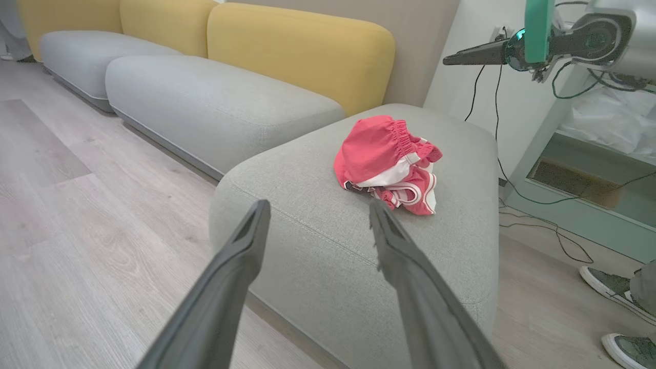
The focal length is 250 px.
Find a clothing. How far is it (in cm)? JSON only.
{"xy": [384, 158], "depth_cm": 41.2}
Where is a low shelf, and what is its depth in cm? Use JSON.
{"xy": [590, 180], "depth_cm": 110.7}
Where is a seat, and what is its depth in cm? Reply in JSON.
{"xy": [307, 245], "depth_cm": 41.4}
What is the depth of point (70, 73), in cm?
143.9
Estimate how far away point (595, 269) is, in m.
0.962
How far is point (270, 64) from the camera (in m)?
1.386
